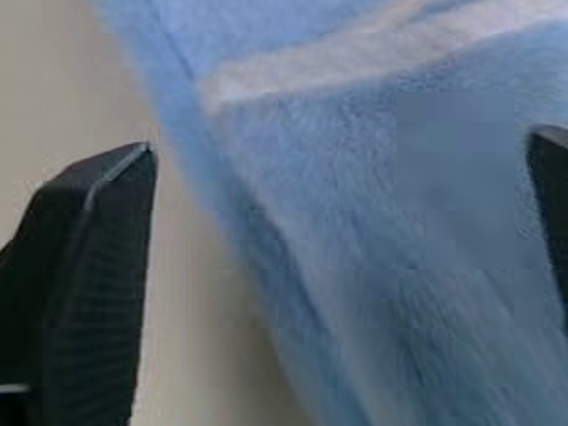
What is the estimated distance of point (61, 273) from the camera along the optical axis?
0.226 feet

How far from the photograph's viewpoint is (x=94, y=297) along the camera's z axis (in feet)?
0.24

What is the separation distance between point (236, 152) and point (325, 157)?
0.02m

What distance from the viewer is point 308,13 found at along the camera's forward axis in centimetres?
18.5

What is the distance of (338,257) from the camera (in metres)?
0.15

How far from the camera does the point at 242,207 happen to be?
6.19 inches

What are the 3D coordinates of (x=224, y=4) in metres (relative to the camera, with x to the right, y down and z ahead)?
(-0.015, -0.054, 0.182)

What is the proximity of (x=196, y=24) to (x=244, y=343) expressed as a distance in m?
0.08

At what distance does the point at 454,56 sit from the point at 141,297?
0.394 feet

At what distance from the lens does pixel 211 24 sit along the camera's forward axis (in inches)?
7.02

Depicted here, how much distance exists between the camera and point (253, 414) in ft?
0.46

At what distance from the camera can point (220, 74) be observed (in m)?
0.17

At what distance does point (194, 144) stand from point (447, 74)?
6.6 cm

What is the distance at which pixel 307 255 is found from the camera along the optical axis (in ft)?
0.50

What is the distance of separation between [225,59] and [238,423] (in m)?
0.08

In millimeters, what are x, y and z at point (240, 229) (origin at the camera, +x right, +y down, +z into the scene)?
(-9, 3, 155)

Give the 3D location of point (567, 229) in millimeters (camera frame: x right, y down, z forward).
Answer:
(35, 2, 92)

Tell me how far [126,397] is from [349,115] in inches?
4.01
